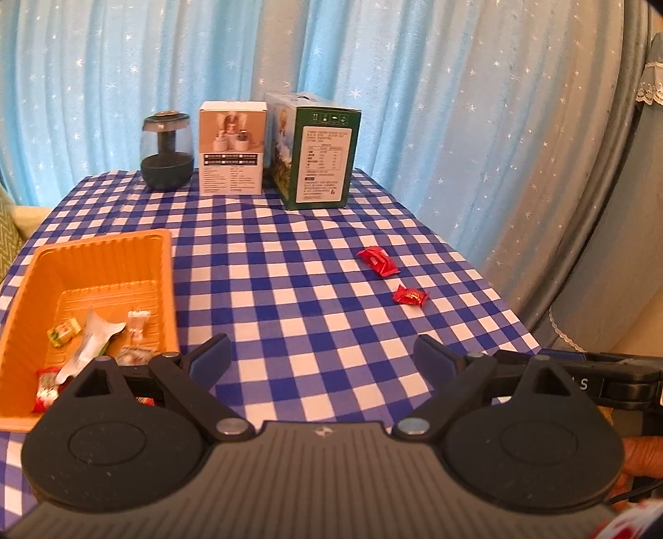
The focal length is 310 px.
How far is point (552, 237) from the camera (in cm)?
98.5
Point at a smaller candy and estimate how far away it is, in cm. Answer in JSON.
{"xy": [408, 296], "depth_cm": 42.1}
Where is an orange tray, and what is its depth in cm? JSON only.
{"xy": [116, 274], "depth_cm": 35.8}
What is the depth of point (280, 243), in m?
0.499
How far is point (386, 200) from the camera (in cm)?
69.7
